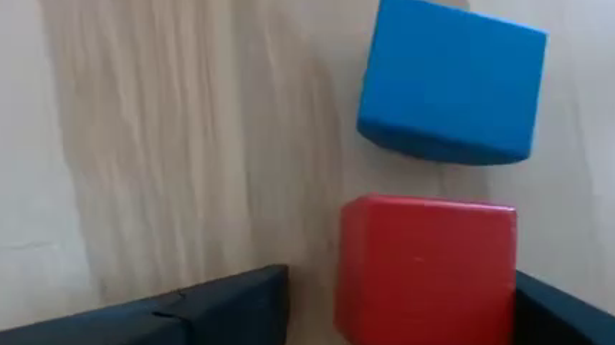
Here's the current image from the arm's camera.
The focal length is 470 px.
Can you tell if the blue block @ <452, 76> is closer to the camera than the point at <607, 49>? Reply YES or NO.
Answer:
YES
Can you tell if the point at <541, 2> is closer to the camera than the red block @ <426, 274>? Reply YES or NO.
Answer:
NO
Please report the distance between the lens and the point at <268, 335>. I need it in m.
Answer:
0.091 m
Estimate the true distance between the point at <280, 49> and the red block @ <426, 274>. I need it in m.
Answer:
0.067 m
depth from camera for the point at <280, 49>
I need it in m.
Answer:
0.118 m
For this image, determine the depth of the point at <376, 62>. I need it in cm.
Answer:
9.9 cm
